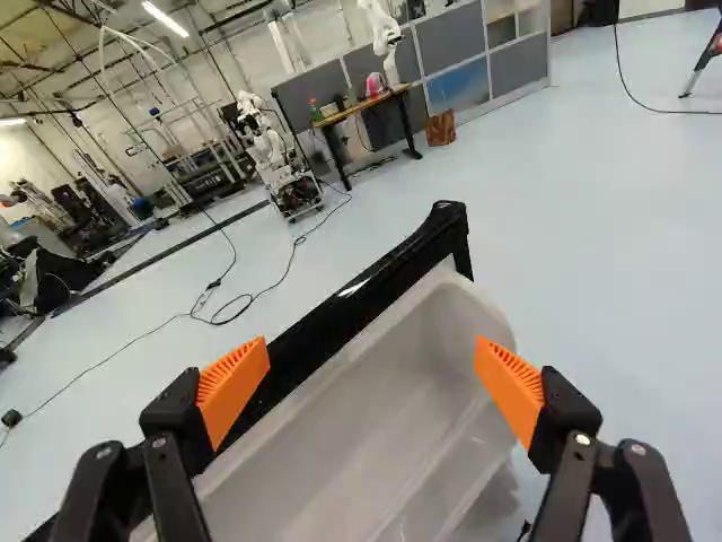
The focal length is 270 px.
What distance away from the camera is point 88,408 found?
1581 millimetres

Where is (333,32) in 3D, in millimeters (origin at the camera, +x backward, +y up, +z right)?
(-6012, 5690, -889)

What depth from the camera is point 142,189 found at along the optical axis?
6717mm

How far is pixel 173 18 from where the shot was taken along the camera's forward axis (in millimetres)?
5119

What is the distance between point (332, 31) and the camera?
5996 mm

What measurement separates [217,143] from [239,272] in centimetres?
441.2

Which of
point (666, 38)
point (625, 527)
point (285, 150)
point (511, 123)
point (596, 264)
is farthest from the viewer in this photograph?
point (666, 38)

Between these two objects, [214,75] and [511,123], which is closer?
[511,123]

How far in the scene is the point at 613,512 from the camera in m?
0.097

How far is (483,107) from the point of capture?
3.469 meters

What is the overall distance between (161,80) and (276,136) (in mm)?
5527

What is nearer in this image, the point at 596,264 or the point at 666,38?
the point at 596,264

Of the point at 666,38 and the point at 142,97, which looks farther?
the point at 142,97

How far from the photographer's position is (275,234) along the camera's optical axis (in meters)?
2.739

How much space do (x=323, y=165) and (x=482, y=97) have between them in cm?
220.7

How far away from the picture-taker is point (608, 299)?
3.345 ft

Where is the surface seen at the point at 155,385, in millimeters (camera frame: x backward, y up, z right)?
(-1535, -595, -1256)

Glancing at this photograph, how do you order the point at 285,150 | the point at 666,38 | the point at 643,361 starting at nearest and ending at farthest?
the point at 643,361 → the point at 285,150 → the point at 666,38

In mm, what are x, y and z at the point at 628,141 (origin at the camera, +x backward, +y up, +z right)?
(-1862, 1002, 1822)

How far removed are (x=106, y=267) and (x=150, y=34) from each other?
191.99 inches

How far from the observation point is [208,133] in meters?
5.695

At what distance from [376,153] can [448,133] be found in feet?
2.895

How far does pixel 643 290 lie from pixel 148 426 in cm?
142.9
